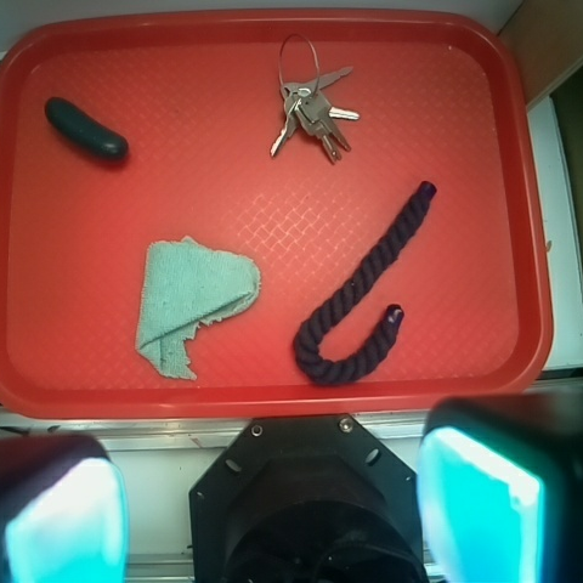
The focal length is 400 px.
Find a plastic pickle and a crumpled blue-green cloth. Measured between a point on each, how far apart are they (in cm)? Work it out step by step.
Plastic pickle: pixel (84, 129), depth ≈ 27.3 cm
Crumpled blue-green cloth: pixel (192, 304), depth ≈ 27.2 cm
Difference in the image plane ≈ 14.5 cm
Depth difference = 27.3 − 27.2 = 0.1 cm
Distance = √(difference in the image plane² + depth difference²) = √(14.5² + 0.1²) = 14.5 cm
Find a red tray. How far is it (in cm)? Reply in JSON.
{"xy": [515, 182], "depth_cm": 29.2}
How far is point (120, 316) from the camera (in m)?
0.28
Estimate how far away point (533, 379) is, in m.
0.28
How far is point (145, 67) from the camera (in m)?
0.30
